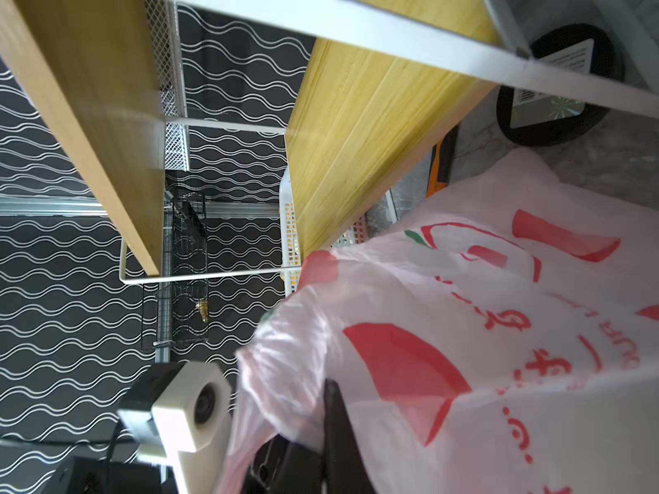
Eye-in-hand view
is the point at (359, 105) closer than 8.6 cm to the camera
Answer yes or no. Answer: No.
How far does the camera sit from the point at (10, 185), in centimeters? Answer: Approx. 62.4 cm.
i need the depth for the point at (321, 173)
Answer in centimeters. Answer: Approx. 29.1 cm.
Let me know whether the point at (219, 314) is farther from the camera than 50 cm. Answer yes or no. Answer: Yes.
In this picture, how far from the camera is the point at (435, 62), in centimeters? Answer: Approx. 10.4 cm.
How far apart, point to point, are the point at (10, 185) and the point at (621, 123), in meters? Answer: Approx. 1.051 m.
